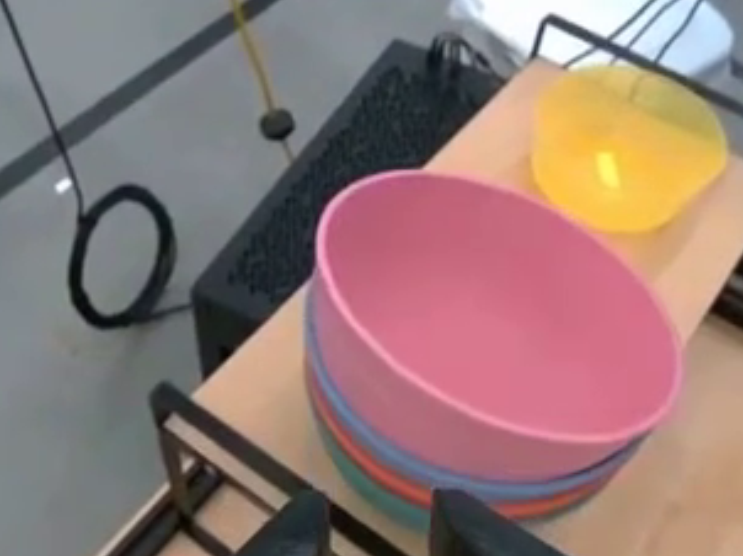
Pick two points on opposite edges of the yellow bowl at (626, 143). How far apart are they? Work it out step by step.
True size ≈ 11.8 cm
Edge pixels: (534, 106), (703, 191)
Size in the image = √((703 - 534)² + (191 - 106)²) = 189 px
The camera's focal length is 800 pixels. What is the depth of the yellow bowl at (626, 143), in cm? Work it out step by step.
Depth = focal length × true size / size in the image = 800 × 11.8 / 189 = 49.9 cm
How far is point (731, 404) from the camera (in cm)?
61.6
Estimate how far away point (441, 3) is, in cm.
225.6
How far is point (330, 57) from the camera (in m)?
2.107
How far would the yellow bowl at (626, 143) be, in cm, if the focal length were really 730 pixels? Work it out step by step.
Depth = focal length × true size / size in the image = 730 × 11.8 / 189 = 45.6 cm
